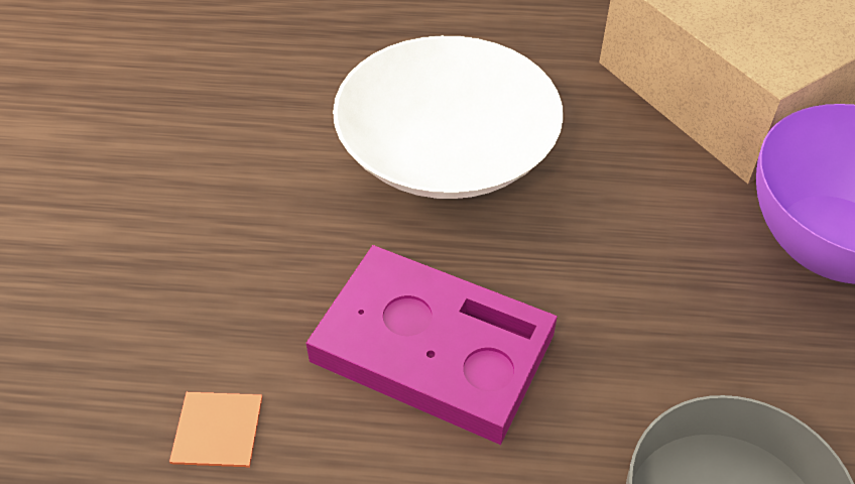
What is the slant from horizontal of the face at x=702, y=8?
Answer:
0°
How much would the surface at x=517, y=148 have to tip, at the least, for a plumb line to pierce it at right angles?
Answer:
36°
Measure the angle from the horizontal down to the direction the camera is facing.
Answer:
50°
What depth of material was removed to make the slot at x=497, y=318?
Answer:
0.7 inches
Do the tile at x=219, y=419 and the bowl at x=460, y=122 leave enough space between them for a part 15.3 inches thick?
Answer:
no
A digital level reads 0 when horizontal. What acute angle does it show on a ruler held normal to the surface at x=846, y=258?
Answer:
7°
